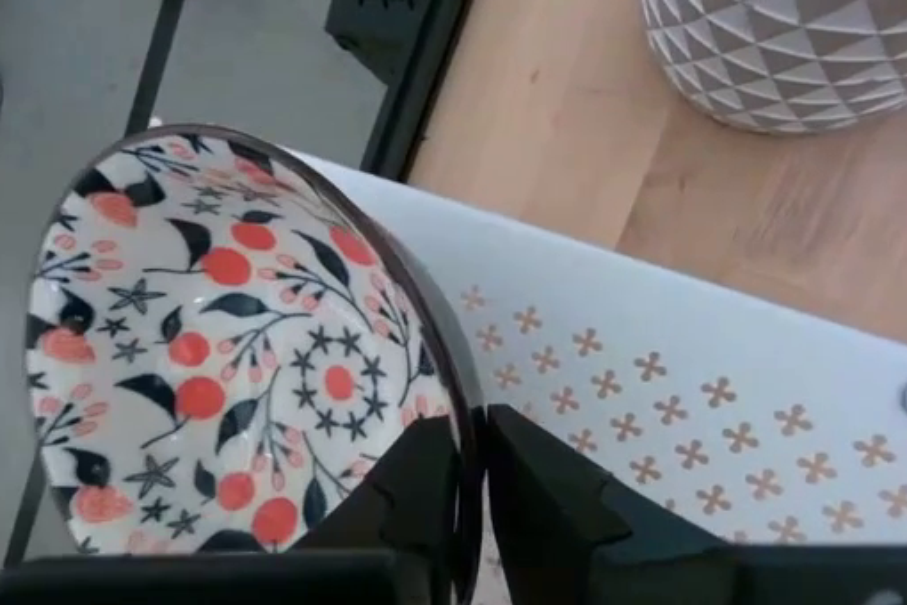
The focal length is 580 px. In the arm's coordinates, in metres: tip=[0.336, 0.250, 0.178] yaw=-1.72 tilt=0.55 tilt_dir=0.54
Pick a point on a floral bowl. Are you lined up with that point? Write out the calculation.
Floral bowl: at (235, 362)
Where the gripper would land: (567, 386)
Gap right in the picture: about -0.073 m
Gap up in the picture: about 0.012 m
Picture right, in the arm's axes = (cos(yaw), sin(yaw)) = (cos(-1.72), sin(-1.72)) = (-0.149, -0.989)
Picture up, in the arm's axes = (-sin(yaw), cos(yaw)) = (0.989, -0.149)
Move = gap right * picture right + gap up * picture up = -0.073 * (-0.149, -0.989) + 0.012 * (0.989, -0.149) = (0.023, 0.070) m
Goal = tip + move = (0.336, 0.250) + (0.023, 0.070) = (0.359, 0.320) m
Distance to move = sqrt(0.023^2 + 0.070^2) = 0.074 m
Lined up (within 0.02 m)? 0.074 >= 0.02, so no
